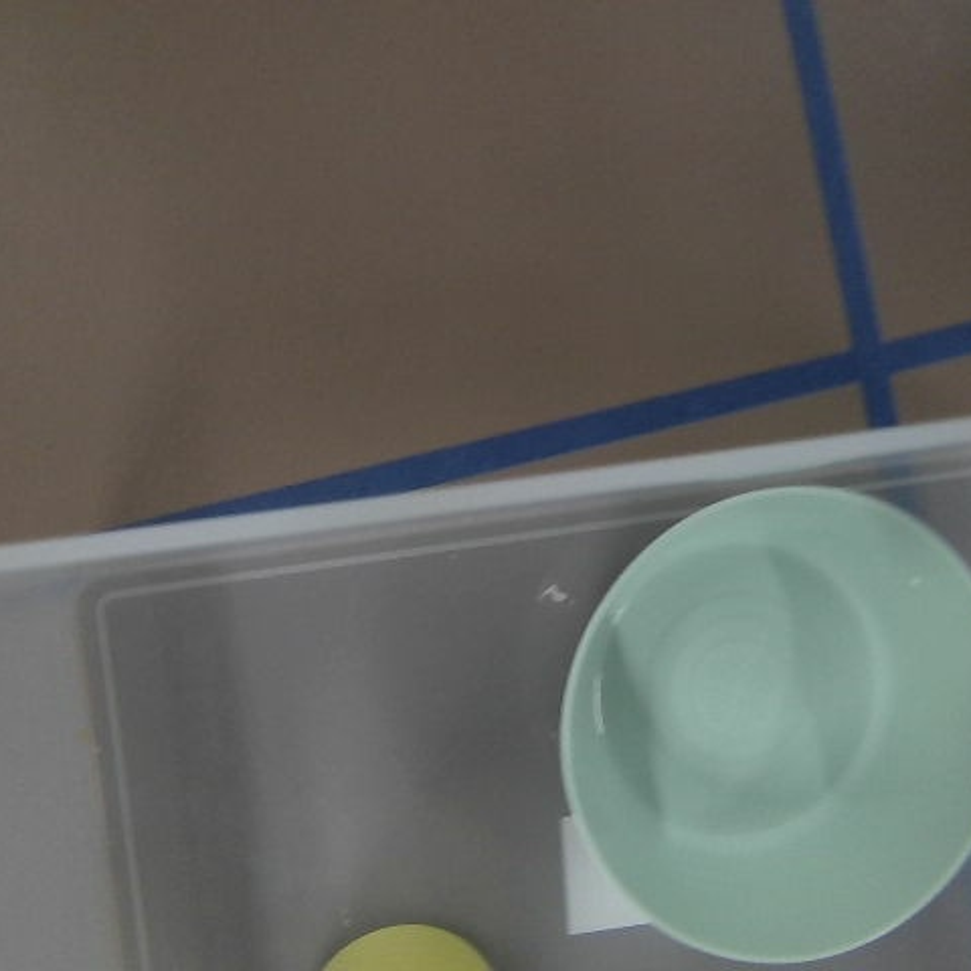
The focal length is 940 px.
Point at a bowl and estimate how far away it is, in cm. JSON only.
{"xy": [787, 717], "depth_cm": 27.3}
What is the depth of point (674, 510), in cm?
27.4
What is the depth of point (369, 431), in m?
0.263
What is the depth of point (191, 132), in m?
0.256
